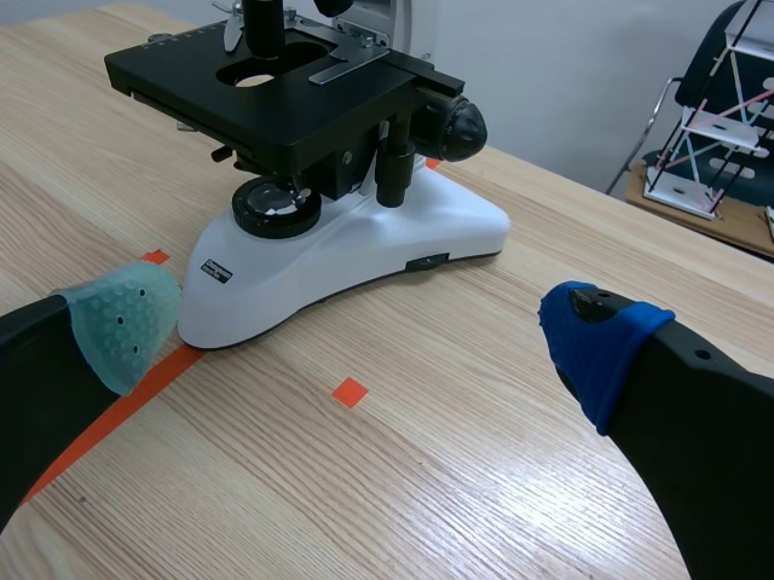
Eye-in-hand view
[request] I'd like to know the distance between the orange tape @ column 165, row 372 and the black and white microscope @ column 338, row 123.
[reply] roughly 22.0 cm
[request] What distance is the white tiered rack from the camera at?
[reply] roughly 98.1 cm
